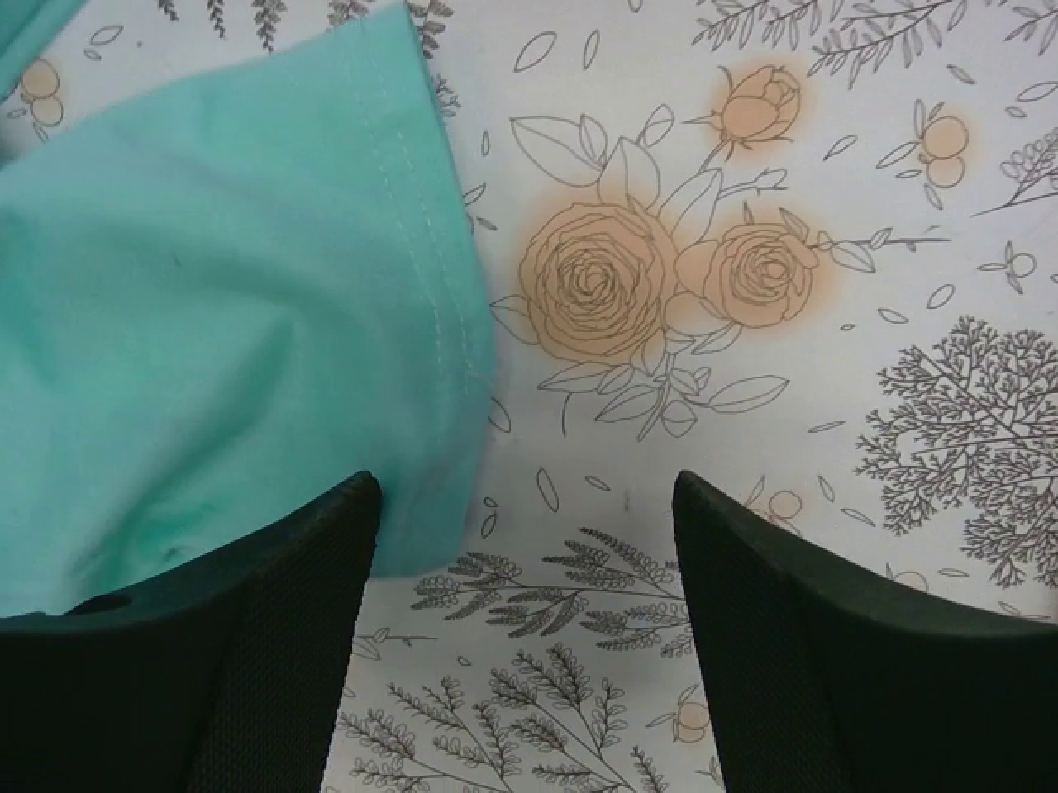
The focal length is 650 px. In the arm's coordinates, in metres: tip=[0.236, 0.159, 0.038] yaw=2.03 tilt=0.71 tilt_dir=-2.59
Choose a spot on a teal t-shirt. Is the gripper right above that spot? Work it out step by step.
Teal t-shirt: pixel (243, 306)
Going straight down, the gripper lands at: (533, 459)
Offset right in the picture ≈ -0.069 m
Offset up in the picture ≈ 0.041 m
Picture right, in the arm's axes = (cos(yaw), sin(yaw)) = (cos(2.03), sin(2.03)) = (-0.443, 0.896)
Picture up, in the arm's axes = (-sin(yaw), cos(yaw)) = (-0.896, -0.443)
Move = offset right * picture right + offset up * picture up = -0.069 * (-0.443, 0.896) + 0.041 * (-0.896, -0.443) = (-0.006, -0.080) m
Target = tip + move = (0.236, 0.159) + (-0.006, -0.080) = (0.230, 0.079) m
Length of the move = sqrt((-0.006)^2 + (-0.080)^2) = 0.080 m
Lined up (within 0.02 m)? 0.080 >= 0.02, so no
